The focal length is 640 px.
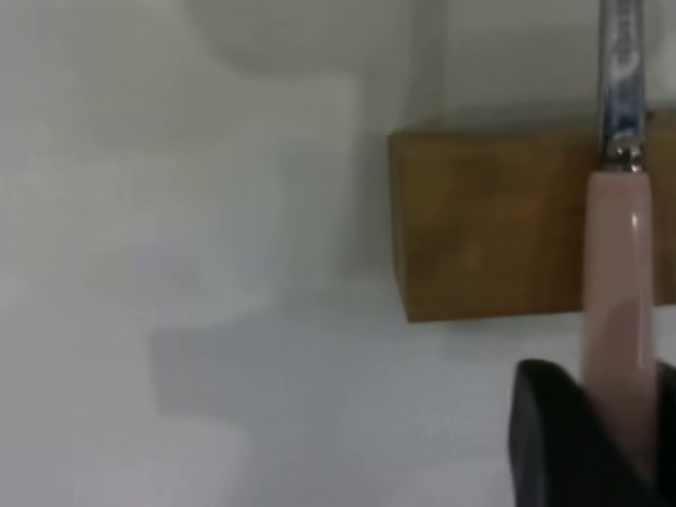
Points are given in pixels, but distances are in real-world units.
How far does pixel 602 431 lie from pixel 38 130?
11.1 cm

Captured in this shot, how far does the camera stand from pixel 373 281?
0.140 m

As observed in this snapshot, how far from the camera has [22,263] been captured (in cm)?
13.2

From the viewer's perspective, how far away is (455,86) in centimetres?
12.7

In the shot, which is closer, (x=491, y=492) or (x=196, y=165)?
(x=196, y=165)

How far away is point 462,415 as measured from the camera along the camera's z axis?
0.483ft

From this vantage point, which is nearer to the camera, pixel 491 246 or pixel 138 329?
pixel 491 246

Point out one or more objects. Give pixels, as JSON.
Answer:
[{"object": "pink handle", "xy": [621, 264]}]

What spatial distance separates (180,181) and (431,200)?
0.171 feet

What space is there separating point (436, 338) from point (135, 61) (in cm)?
8.4

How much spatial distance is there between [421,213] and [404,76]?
31 mm

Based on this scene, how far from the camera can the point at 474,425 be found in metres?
0.148

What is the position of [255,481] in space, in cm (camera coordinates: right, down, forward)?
(-2.1, 5.1, 15.1)

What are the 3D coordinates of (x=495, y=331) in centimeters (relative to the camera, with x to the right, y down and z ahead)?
(3.4, 1.6, 14.5)

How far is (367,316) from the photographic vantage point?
0.139 metres

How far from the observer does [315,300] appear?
13.8 cm

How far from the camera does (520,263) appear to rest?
11.3 cm
